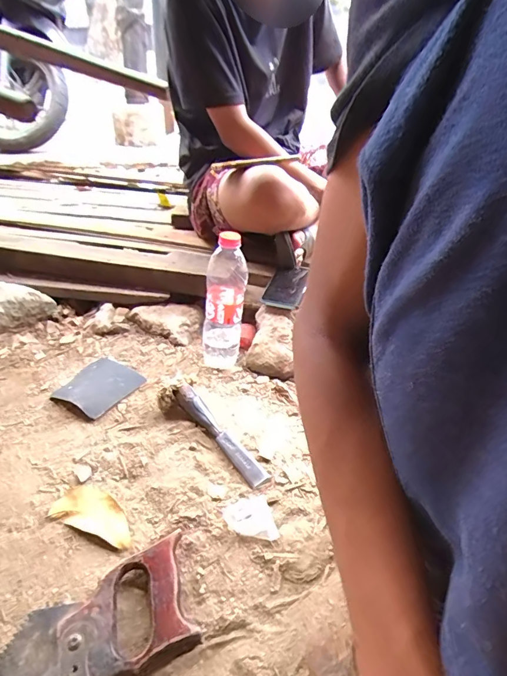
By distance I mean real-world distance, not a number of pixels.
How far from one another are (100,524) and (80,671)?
0.454 ft

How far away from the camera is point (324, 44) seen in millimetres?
1046

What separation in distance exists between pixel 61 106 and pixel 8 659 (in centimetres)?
203.6

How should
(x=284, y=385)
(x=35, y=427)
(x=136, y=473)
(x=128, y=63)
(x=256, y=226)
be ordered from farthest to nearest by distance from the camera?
(x=128, y=63) > (x=256, y=226) > (x=284, y=385) > (x=35, y=427) > (x=136, y=473)

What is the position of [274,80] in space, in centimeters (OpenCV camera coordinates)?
(4.9, -58.7, 94.5)

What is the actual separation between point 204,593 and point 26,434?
0.332 meters

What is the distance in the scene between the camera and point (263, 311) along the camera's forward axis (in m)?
0.733

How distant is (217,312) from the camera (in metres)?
0.641

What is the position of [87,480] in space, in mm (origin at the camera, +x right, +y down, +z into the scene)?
(-202, 173, 504)

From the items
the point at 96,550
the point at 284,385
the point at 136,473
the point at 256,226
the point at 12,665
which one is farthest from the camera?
the point at 256,226

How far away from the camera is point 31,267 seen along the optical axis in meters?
0.867

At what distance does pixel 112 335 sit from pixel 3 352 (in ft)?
0.609

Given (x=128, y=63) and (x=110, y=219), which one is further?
(x=128, y=63)

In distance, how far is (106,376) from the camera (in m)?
0.649

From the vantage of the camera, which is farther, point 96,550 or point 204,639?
point 96,550

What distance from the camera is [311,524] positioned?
461 millimetres

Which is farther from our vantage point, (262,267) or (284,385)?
(262,267)

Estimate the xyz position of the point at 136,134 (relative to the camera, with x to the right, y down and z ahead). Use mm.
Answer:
(-665, -1155, 2350)

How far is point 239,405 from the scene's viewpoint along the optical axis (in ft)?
2.053

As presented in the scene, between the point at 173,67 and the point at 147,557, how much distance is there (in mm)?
1048

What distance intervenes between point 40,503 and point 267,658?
0.984ft

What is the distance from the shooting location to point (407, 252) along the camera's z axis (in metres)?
0.157

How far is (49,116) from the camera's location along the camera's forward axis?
1843 millimetres
